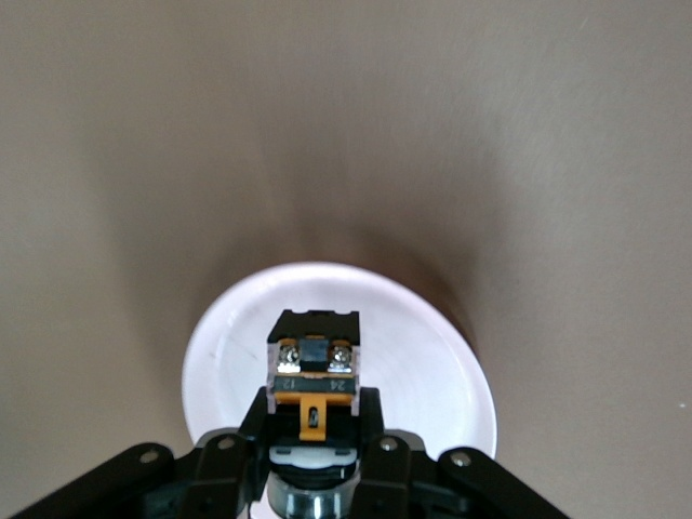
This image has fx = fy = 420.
Quick one: the surface at <12, 343> nearer the lens than the surface at <539, 435>? Answer yes or no.
No.
depth of the surface at <84, 80>
23.9 cm.
How far apart, point to point, are the surface at <90, 441> and the surface at <542, 37>?
37.4 cm.
Looking at this photo, is the surface at <562, 408> farther from the camera than the surface at <542, 37>? Answer yes or no.
Yes.
distance camera the surface at <476, 337>
22.4 cm.
If I'm looking through this camera, how far away is the surface at <90, 441>?
29.7 cm.
Estimate the true distance between the surface at <562, 408> and the surface at <539, 435>.
2.1 cm.
